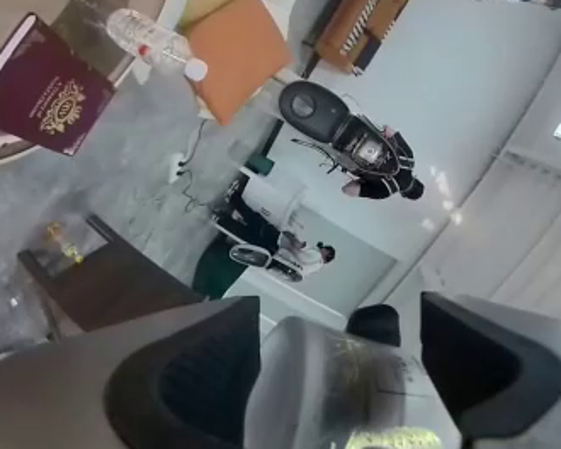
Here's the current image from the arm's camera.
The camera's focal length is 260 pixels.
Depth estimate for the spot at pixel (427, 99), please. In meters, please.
2.51 m.
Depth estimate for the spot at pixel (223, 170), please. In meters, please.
2.68 m.
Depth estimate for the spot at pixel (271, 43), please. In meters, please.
1.01 m.
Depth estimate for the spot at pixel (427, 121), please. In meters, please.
2.62 m.
